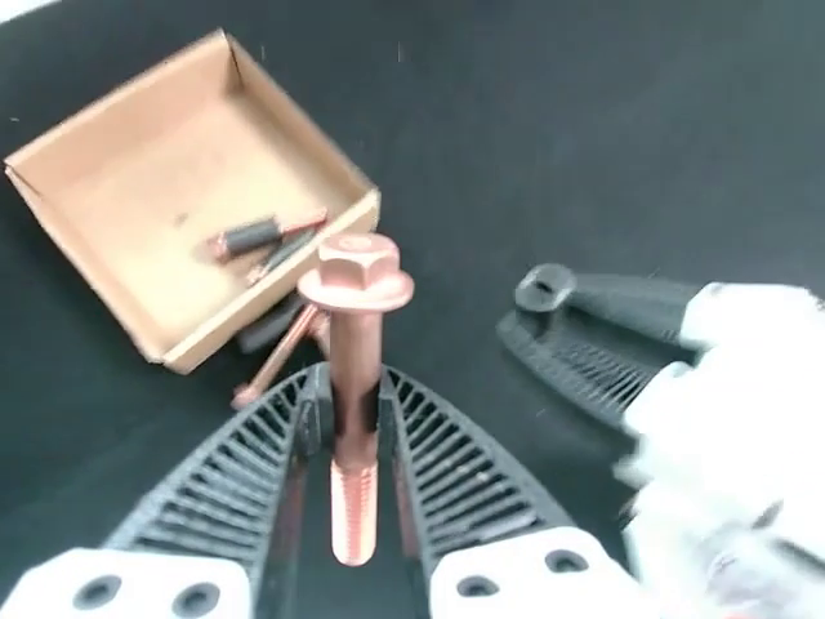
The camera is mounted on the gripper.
Prompt: Would the cardboard box seen at (90, 181) go between two walls 30 centimetres apart?
Response: Yes

Prompt: What depth would a depth sensor at the camera report for the copper bolt seen at (355, 324)?
Response: 11.6 centimetres

